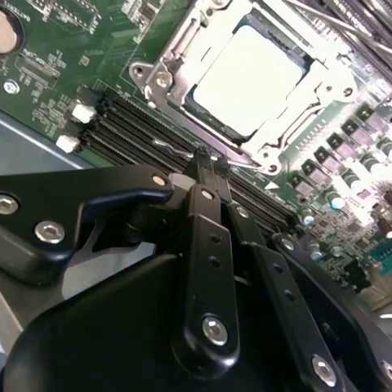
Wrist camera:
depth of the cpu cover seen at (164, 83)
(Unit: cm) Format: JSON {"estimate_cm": 16.3}
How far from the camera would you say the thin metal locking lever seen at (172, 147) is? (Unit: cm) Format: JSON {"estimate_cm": 18.6}
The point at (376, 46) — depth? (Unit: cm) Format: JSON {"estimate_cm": 15.7}
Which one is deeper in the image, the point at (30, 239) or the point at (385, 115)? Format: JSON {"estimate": "point at (385, 115)"}
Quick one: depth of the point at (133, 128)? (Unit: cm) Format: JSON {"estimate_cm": 17.8}
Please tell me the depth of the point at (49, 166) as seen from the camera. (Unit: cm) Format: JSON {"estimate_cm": 17.4}
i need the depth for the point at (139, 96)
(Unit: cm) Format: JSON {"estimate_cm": 17.2}
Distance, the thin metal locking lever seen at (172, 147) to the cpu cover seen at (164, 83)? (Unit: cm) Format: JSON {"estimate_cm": 3.7}
